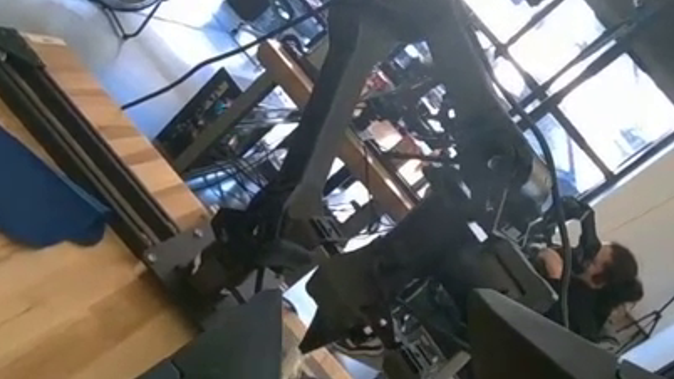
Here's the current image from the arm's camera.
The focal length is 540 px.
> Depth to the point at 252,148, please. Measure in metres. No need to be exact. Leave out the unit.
2.7
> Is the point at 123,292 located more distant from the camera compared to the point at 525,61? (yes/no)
no
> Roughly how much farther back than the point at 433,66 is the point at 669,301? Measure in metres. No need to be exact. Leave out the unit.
3.4
